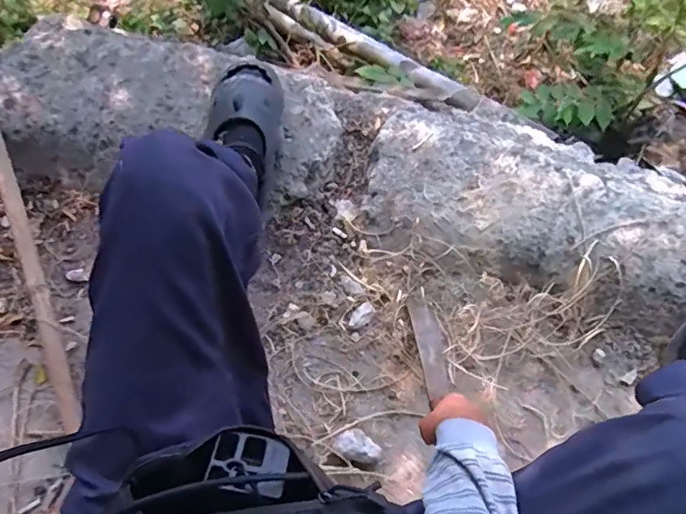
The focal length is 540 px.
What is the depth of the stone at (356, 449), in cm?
87.2
